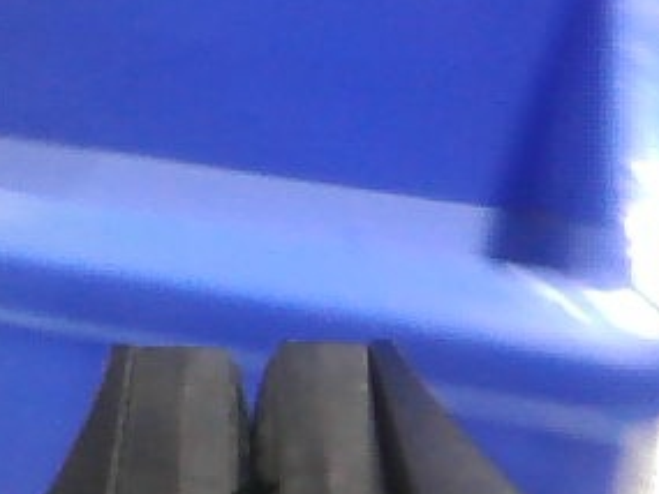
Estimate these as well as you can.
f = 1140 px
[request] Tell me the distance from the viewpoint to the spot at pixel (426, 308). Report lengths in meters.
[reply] 0.167 m
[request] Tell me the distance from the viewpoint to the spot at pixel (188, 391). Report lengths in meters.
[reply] 0.101 m
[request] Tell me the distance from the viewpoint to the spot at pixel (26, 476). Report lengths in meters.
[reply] 0.213 m
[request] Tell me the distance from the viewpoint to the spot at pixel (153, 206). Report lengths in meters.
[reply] 0.514 m
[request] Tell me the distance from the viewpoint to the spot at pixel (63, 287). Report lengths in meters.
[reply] 0.174 m
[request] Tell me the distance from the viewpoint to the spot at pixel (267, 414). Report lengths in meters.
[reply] 0.102 m
